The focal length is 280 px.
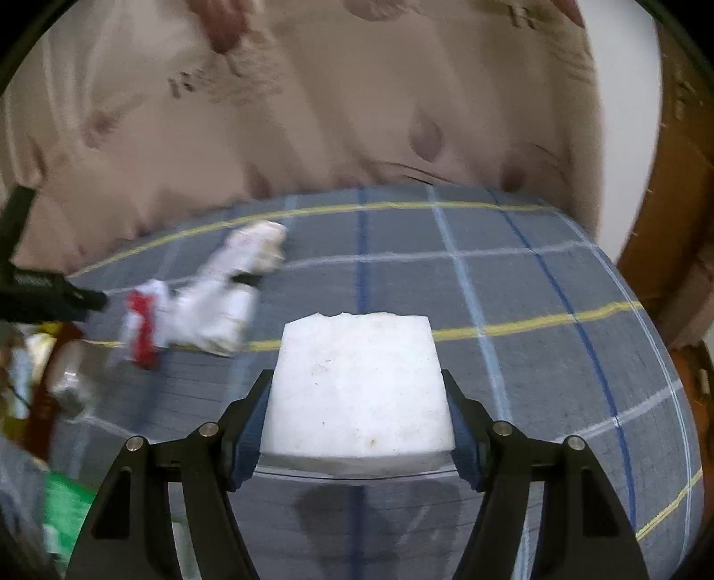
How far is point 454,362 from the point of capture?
197mm

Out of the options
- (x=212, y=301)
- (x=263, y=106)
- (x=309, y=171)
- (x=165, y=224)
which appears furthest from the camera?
(x=165, y=224)

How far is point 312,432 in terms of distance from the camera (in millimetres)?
81

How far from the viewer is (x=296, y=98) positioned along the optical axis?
285 millimetres

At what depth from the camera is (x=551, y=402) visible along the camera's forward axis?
0.510 feet

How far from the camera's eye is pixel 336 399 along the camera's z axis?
88 mm

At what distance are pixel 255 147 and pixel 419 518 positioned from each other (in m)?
0.451

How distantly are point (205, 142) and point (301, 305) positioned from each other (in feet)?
1.017

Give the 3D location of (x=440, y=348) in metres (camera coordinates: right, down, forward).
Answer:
(0.066, 0.036, 0.207)

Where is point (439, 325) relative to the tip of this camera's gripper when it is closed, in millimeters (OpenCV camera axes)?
(69, -18, 94)

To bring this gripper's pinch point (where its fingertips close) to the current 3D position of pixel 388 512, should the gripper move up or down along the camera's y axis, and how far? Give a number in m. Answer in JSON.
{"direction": "down", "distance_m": 0.088}

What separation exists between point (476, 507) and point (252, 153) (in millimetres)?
467

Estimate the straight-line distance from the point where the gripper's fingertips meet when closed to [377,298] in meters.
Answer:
0.129

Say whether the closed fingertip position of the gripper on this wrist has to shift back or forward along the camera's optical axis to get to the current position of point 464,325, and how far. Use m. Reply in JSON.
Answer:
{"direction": "forward", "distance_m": 0.091}

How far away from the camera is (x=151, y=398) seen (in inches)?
7.58

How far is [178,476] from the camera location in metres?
0.056

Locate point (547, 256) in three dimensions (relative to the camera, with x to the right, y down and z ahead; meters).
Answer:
(0.226, -0.055, 0.265)

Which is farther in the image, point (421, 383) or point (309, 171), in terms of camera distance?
point (309, 171)

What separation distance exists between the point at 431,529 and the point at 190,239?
458mm

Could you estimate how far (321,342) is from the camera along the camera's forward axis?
0.105 meters

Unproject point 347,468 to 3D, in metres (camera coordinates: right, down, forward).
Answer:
(-0.003, 0.054, 0.078)

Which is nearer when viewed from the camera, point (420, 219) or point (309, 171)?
point (420, 219)

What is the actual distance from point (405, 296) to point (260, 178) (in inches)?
11.58

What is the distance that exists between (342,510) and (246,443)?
104mm

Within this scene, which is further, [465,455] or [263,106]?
[263,106]

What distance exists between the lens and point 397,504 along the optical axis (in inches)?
5.15

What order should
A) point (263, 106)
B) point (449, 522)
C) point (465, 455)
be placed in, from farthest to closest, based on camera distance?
point (263, 106) > point (449, 522) > point (465, 455)
